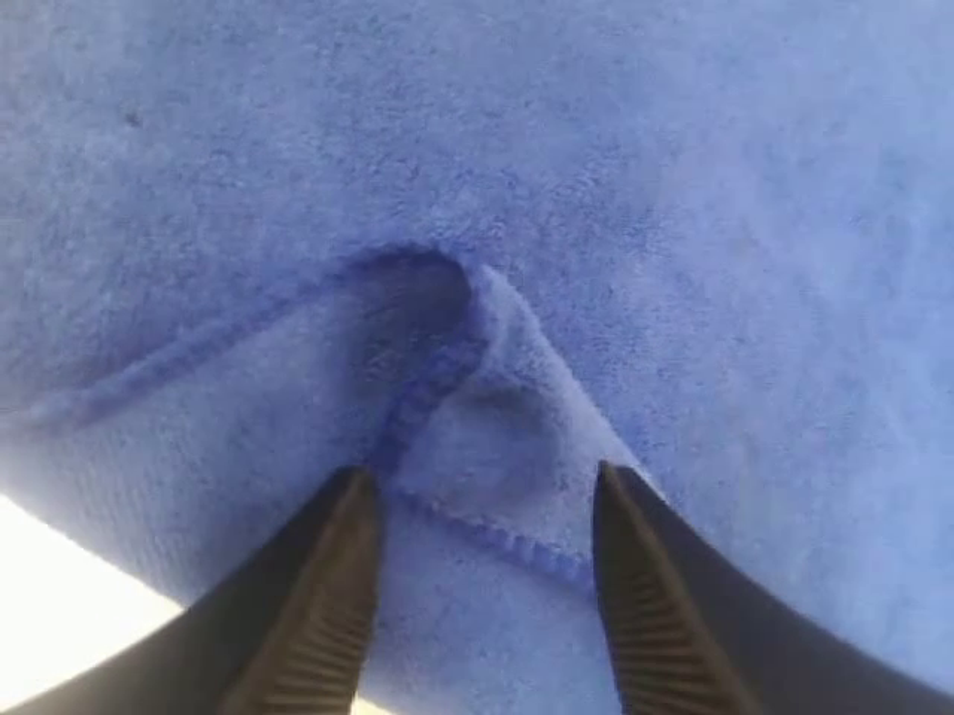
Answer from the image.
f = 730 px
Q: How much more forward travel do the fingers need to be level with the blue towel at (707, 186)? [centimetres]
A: 5.2 cm
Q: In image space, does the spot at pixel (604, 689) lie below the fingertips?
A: yes
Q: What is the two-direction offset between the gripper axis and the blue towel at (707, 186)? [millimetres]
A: 46 mm right, 45 mm up
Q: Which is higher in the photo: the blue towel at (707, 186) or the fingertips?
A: the blue towel at (707, 186)
